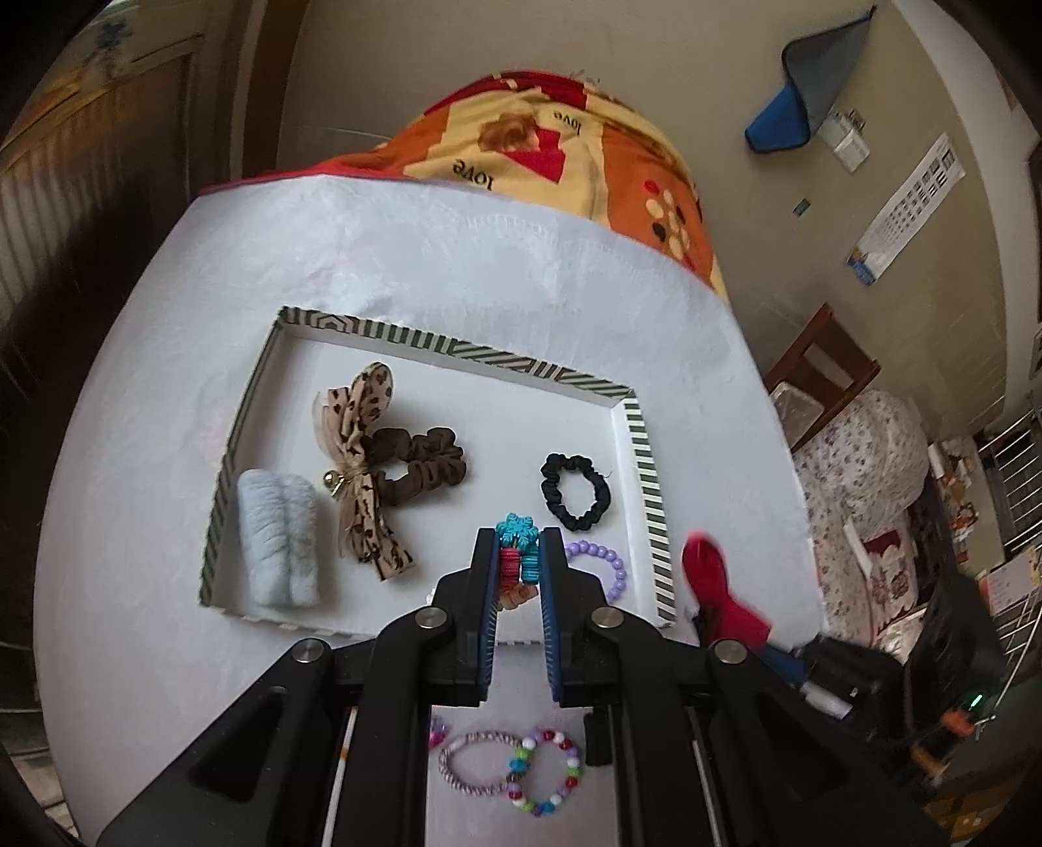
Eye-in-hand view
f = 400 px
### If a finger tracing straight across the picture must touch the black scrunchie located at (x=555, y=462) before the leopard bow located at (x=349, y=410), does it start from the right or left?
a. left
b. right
b

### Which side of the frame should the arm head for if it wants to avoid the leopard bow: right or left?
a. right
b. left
a

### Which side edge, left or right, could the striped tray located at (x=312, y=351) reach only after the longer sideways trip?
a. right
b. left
a

